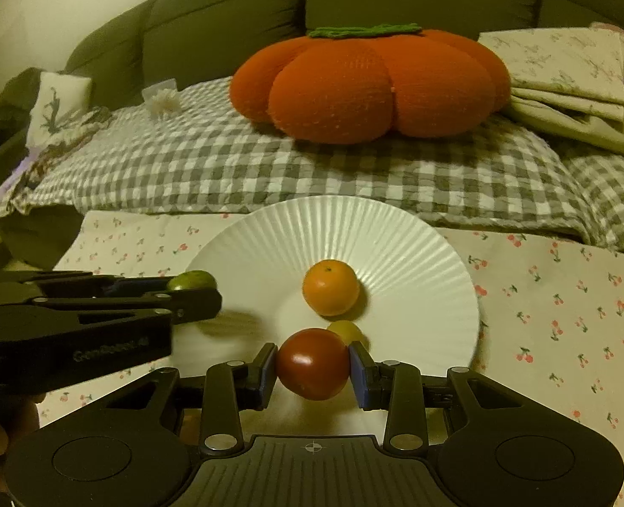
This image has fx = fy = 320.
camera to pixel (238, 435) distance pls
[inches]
Approximately 2.3 inches
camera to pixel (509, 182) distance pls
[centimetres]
Approximately 27.2 centimetres
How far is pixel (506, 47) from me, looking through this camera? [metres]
Approximately 0.404 metres
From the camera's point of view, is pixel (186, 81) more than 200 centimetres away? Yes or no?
No
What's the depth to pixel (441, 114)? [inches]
Approximately 10.2 inches
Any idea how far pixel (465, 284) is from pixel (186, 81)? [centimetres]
Approximately 95.9 centimetres
